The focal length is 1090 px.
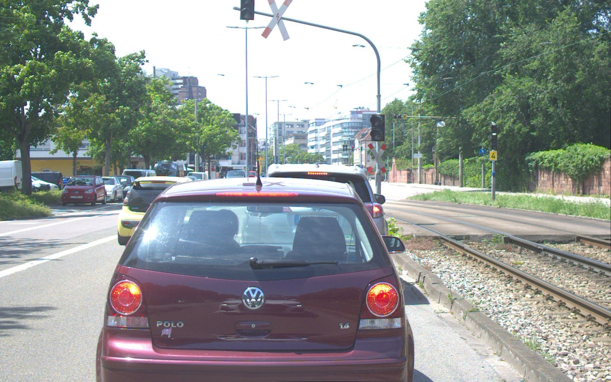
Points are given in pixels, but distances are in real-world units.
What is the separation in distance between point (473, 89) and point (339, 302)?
2790 inches

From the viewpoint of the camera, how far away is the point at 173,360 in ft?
16.8

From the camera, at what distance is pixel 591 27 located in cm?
6934

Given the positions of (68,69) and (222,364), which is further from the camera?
(68,69)

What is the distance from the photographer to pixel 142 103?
2861 inches

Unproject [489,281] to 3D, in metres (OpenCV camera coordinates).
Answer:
(2.65, 1.33, 15.55)

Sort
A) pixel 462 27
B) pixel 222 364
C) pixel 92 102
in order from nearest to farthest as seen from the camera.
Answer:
pixel 222 364 < pixel 92 102 < pixel 462 27

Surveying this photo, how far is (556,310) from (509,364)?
360 centimetres

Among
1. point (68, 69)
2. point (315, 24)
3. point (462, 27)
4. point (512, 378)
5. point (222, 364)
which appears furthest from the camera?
point (462, 27)

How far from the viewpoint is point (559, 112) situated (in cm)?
6538

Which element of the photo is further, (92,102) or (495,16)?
(495,16)

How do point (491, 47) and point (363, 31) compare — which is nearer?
point (363, 31)

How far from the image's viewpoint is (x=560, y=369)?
27.1 feet

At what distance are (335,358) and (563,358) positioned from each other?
4341 mm

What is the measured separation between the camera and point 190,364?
5112 millimetres

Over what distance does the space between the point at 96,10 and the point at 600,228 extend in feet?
105

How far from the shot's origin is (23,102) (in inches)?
1953

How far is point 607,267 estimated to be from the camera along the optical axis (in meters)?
16.9

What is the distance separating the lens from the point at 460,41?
71439 millimetres

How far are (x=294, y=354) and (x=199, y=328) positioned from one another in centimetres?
47

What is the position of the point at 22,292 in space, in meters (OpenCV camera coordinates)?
(-3.52, 1.31, 13.67)

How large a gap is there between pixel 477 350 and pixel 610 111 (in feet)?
205

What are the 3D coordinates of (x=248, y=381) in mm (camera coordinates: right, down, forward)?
(-263, 914, 5172)
